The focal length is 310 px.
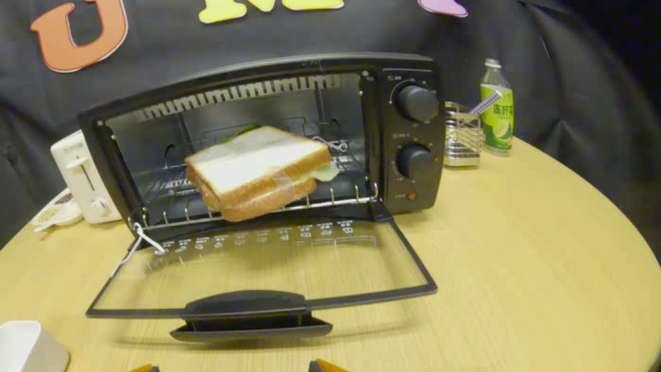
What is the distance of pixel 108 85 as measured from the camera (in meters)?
0.569

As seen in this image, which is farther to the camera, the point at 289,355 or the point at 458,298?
the point at 458,298

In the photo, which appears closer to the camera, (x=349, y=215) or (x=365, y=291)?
(x=365, y=291)

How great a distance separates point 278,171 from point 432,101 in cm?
15.2

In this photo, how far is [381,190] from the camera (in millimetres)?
302

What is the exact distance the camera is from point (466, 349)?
0.180m

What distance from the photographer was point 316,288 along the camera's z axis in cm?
24.1

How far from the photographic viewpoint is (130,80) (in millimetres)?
581

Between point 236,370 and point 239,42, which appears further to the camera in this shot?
point 239,42

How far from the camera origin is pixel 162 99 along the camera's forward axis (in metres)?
0.228

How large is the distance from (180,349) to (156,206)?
18.9 centimetres

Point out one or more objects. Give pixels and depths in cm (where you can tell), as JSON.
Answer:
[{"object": "door", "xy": [265, 274], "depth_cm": 25.8}, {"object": "toaster oven", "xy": [274, 142], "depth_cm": 27.7}, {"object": "wooden table", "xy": [529, 283]}]

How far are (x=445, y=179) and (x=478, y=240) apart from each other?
158 mm

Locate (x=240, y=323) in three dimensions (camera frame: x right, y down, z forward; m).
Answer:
(-0.053, 0.097, 0.167)

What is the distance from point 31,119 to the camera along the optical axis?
0.528m

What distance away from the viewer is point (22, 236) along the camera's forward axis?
1.139 ft

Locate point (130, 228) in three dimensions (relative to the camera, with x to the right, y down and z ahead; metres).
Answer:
(-0.192, 0.040, 0.253)

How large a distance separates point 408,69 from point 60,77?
791mm
